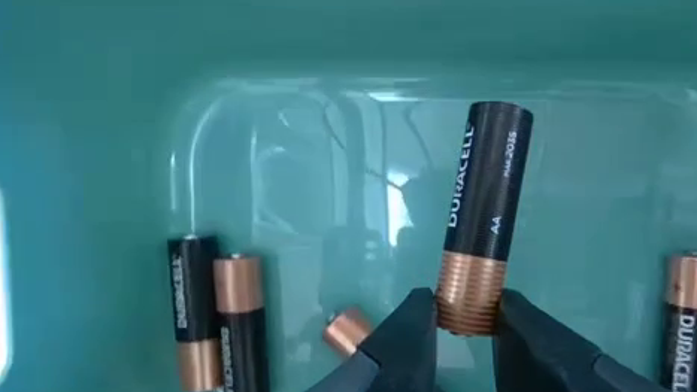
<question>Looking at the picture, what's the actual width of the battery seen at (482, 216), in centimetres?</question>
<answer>1.3</answer>
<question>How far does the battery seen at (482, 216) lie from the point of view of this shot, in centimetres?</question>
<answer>9.8</answer>
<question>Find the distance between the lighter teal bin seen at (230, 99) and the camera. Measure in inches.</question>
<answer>5.8</answer>
